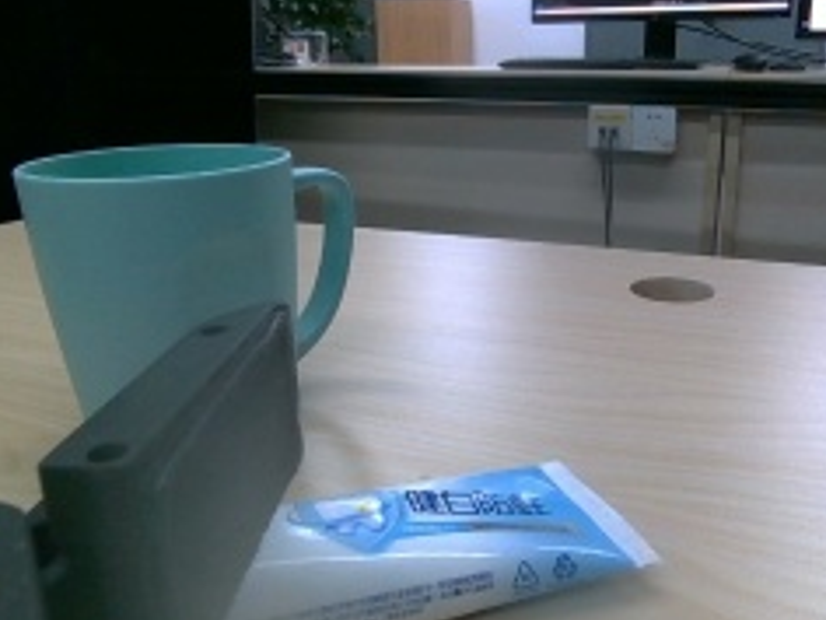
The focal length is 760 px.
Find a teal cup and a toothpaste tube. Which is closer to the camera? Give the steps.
Teal cup: at (159, 222), depth: about 22.6 cm
Toothpaste tube: at (397, 558), depth: about 18.0 cm
Depths: 18.0 < 22.6
Closer: toothpaste tube
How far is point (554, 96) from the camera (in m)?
1.284
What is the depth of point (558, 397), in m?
0.314
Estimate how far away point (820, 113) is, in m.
1.385
